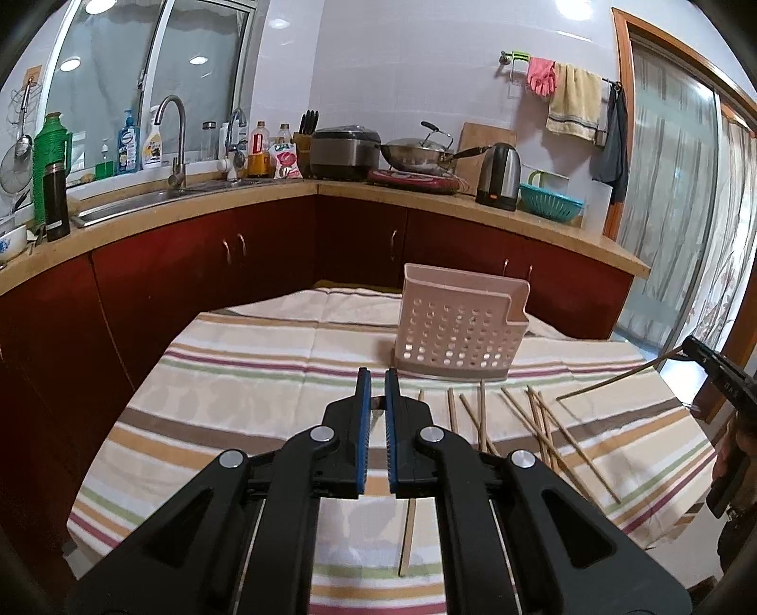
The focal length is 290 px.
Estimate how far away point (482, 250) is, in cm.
80.4
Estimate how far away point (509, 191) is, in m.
0.847
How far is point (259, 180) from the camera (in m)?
1.021
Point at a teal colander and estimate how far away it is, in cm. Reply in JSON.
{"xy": [551, 201], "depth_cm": 87.6}
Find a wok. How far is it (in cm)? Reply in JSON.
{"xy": [417, 154], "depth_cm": 95.8}
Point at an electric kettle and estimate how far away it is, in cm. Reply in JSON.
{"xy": [499, 175], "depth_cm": 82.0}
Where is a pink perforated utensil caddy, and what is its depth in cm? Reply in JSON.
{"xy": [459, 331], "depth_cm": 37.0}
